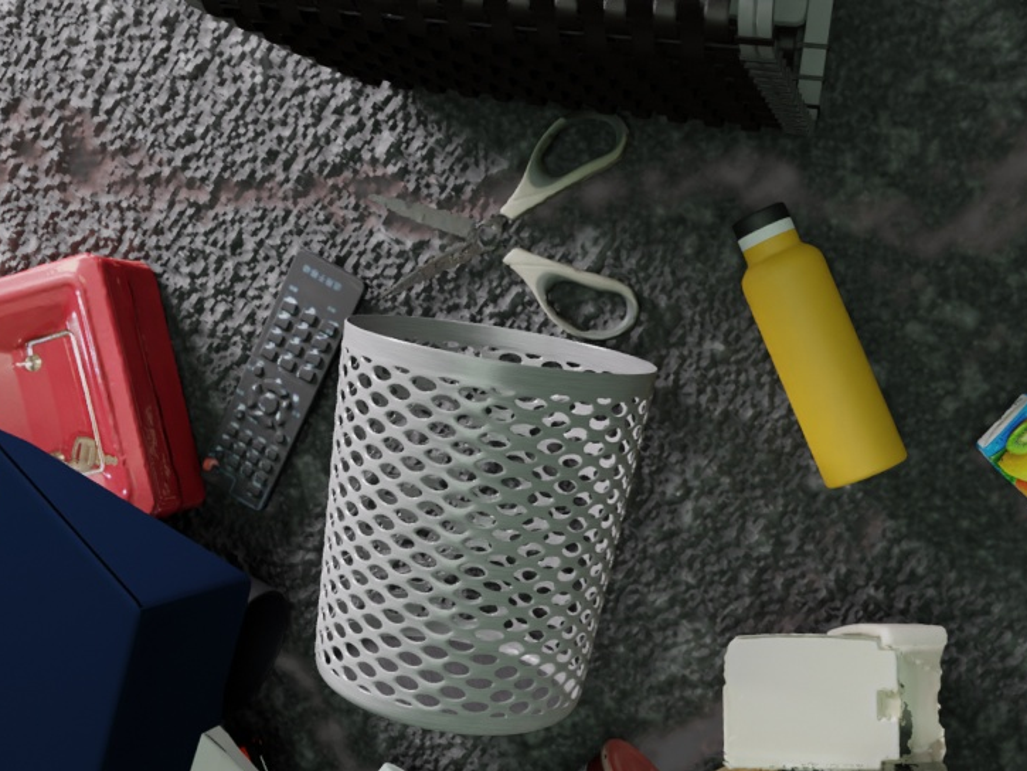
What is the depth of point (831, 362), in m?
0.641
